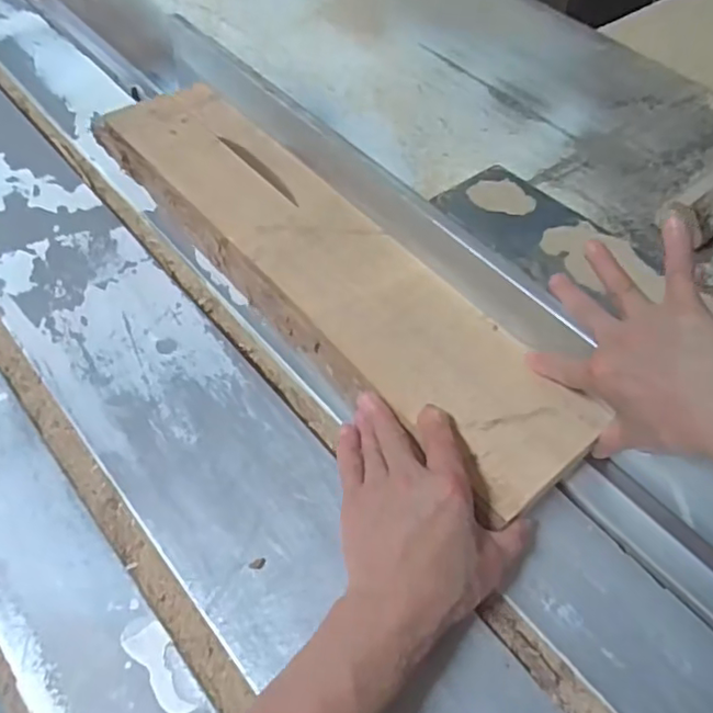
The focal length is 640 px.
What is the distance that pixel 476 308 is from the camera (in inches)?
20.59

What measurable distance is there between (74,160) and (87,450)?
365mm

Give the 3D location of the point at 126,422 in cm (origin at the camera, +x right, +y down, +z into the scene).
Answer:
(-17.5, 5.1, 48.6)

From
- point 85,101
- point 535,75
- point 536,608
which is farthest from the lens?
point 535,75

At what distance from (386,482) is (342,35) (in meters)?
0.689

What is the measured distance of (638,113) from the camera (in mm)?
777

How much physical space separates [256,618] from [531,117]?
0.640 m

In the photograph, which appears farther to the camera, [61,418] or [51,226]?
[51,226]

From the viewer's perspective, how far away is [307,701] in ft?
1.015

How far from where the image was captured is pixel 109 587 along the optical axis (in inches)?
16.21

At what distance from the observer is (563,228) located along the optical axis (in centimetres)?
56.8

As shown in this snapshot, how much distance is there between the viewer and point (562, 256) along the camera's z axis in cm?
55.0

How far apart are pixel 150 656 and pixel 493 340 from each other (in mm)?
327

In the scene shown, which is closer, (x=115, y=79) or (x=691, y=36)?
(x=115, y=79)

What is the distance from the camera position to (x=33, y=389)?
1.647ft

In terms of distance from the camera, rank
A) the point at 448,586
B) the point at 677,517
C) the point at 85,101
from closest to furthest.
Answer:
1. the point at 448,586
2. the point at 677,517
3. the point at 85,101

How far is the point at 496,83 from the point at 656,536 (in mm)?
589

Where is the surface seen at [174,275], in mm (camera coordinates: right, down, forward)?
(-171, -76, 599)

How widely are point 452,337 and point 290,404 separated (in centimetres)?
14.1

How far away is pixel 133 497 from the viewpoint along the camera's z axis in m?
0.450

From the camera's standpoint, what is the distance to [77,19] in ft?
2.781

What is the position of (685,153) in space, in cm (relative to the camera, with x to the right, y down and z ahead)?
(37.9, -23.5, 73.4)

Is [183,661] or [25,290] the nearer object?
[183,661]
